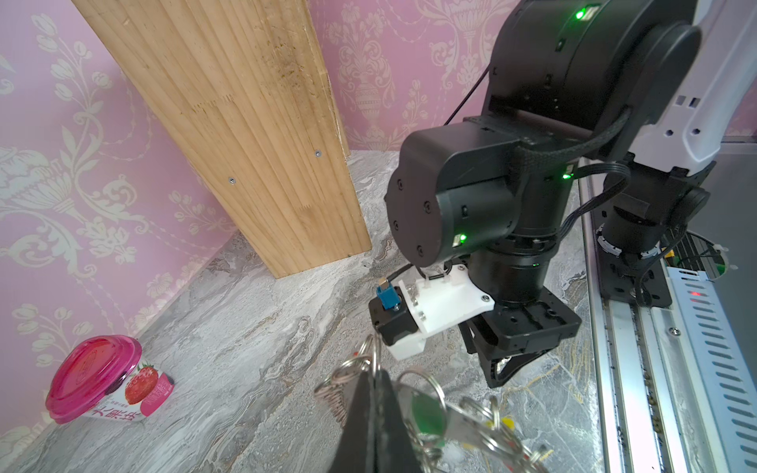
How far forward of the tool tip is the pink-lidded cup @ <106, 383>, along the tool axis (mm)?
156 mm
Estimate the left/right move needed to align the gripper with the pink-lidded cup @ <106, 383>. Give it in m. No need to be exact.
left 0.33 m
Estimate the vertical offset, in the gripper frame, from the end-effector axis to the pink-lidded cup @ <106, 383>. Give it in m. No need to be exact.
down 0.21 m
